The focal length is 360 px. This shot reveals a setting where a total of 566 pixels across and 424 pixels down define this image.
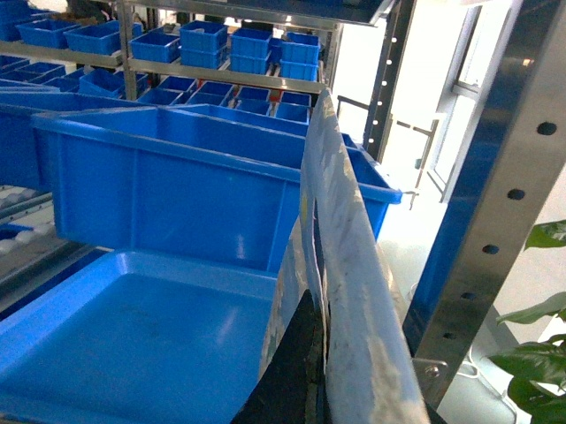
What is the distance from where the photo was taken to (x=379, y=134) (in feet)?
2.851

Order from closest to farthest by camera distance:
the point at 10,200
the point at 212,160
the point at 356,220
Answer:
the point at 356,220, the point at 212,160, the point at 10,200

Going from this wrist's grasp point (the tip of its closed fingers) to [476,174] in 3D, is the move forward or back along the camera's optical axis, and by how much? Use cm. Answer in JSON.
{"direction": "forward", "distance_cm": 15.4}

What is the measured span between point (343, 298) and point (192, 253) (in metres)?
0.419

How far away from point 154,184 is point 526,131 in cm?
38.1

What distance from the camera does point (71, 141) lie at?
1.388ft

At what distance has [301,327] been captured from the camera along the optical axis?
0.079 meters

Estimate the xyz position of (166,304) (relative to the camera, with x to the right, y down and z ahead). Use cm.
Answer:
(-14.9, 10.4, 42.7)

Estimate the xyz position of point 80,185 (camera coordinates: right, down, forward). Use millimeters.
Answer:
(-265, -42, 445)

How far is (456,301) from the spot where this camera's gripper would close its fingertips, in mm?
239

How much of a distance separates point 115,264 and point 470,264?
0.408 metres

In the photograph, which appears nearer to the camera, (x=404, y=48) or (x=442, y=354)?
(x=442, y=354)

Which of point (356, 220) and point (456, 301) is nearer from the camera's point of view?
point (356, 220)

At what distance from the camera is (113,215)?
0.457m

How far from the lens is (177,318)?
0.407m

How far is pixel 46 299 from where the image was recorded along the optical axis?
35.7 cm

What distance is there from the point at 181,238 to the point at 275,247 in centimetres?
12.4

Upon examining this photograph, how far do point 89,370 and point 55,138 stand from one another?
0.277m

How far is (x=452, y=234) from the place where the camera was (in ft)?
0.927

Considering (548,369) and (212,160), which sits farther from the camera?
(548,369)

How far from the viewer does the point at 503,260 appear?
270mm

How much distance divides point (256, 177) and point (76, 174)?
229 millimetres

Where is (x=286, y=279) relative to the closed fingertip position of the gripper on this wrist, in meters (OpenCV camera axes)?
(-0.011, 0.004, 0.052)

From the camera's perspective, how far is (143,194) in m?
0.441

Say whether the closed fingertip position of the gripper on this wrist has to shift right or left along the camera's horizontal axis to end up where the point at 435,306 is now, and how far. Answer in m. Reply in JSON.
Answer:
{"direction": "right", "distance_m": 0.116}

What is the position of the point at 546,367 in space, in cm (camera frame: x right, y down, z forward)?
(65.8, 38.3, 90.3)

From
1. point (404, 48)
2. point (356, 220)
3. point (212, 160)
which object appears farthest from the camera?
point (404, 48)
